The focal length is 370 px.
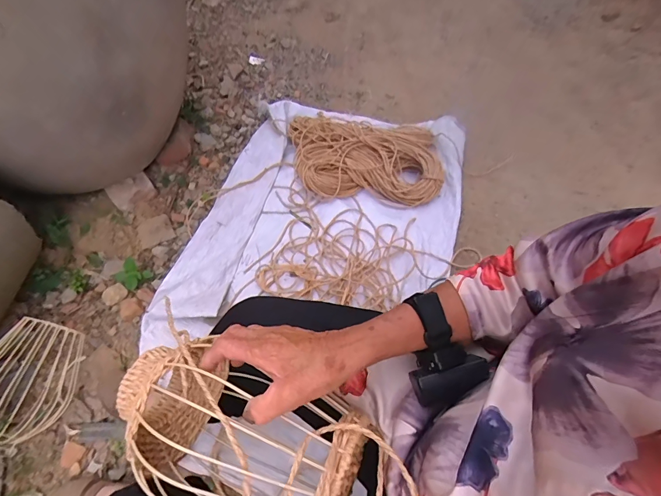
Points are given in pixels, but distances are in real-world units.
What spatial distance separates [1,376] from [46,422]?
14.5 cm

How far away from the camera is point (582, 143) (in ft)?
4.107

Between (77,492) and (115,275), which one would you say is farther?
(115,275)

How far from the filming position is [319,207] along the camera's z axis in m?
1.136

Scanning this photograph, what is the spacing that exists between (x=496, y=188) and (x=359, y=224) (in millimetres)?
472

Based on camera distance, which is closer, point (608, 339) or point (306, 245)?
point (608, 339)

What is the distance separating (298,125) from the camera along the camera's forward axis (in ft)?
4.027

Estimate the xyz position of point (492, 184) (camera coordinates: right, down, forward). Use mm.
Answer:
(532, -209, 1206)

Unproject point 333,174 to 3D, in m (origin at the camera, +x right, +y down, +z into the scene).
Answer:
(0.008, -0.229, 1.153)

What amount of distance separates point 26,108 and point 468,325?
0.837 meters

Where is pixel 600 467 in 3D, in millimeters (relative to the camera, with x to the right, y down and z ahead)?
(143, 116, 195)

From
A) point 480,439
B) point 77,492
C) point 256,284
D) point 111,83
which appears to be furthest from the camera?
point 256,284

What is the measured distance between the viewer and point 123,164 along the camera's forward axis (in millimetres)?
1048

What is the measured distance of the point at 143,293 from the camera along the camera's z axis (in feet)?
3.129

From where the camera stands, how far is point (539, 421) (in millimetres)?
237

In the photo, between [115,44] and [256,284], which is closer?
[115,44]

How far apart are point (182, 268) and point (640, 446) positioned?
0.949 metres

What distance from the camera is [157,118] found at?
1046mm

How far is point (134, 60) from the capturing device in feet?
2.578

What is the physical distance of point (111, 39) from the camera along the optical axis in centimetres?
71.8

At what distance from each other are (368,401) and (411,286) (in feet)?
1.998

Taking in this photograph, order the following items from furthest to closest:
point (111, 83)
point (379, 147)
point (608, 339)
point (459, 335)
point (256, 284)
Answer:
point (379, 147), point (256, 284), point (111, 83), point (459, 335), point (608, 339)

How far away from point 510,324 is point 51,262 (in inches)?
44.49
